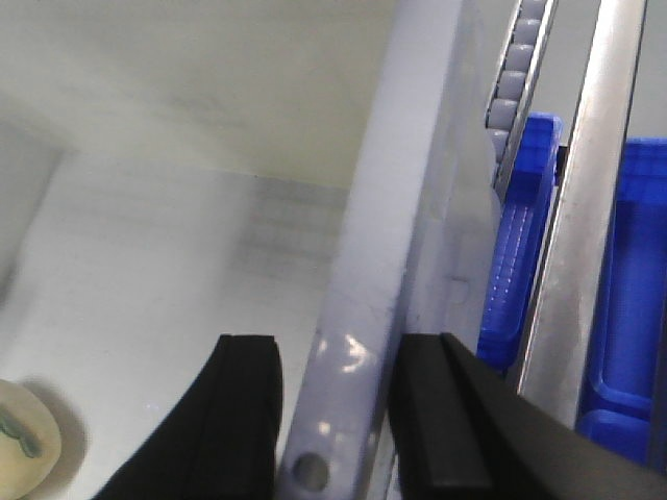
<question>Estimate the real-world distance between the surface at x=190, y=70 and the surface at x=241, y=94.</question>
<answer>2.9 centimetres</answer>
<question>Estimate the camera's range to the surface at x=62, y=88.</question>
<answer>34.2 centimetres</answer>
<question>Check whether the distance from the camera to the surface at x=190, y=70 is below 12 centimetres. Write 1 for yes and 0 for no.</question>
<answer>0</answer>
